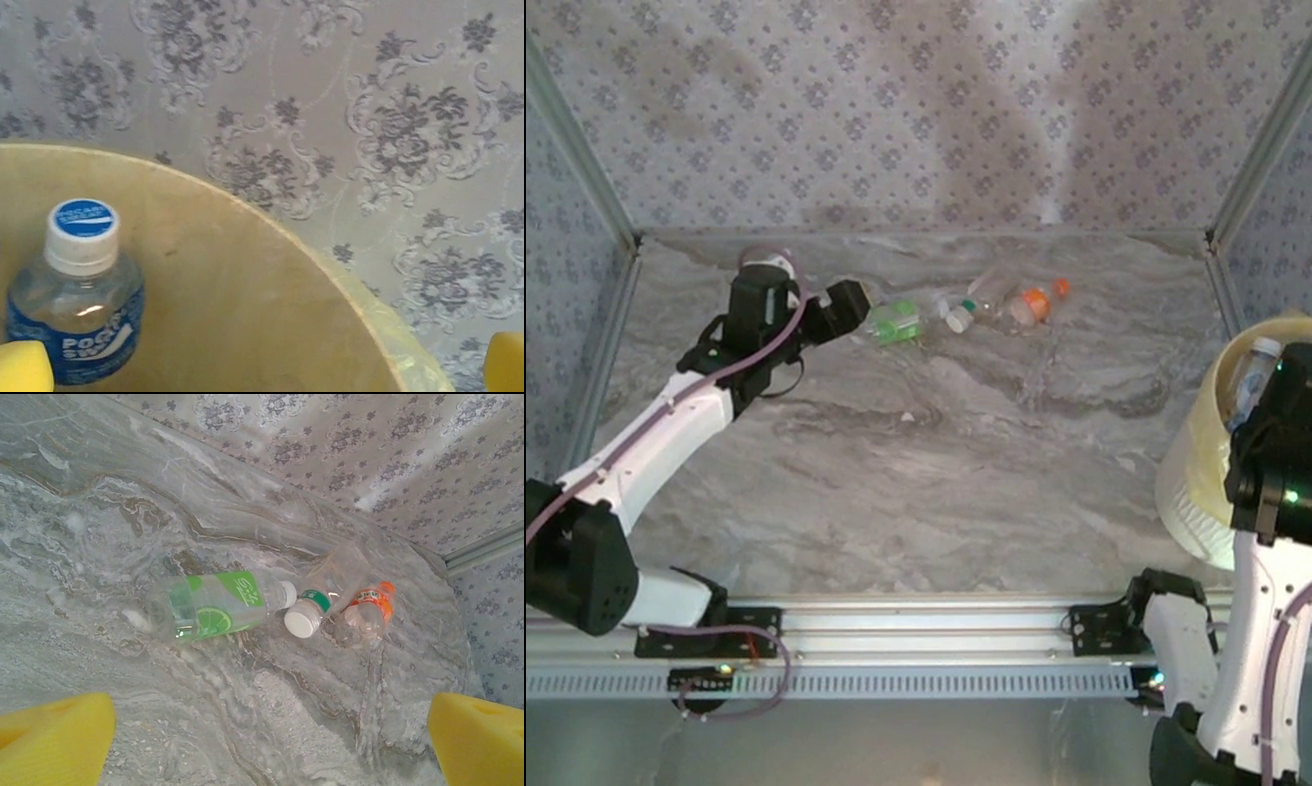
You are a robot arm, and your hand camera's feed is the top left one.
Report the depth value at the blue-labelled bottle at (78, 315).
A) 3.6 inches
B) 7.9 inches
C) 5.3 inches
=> B) 7.9 inches
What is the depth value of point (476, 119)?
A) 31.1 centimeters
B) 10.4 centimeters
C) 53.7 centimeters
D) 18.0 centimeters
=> D) 18.0 centimeters
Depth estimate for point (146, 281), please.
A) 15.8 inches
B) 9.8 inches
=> B) 9.8 inches
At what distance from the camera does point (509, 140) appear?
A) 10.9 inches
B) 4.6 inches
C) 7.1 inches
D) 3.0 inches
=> C) 7.1 inches
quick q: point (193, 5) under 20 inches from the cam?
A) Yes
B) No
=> A) Yes
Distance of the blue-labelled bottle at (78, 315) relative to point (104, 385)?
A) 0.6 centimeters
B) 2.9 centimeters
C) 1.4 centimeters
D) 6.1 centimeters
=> D) 6.1 centimeters
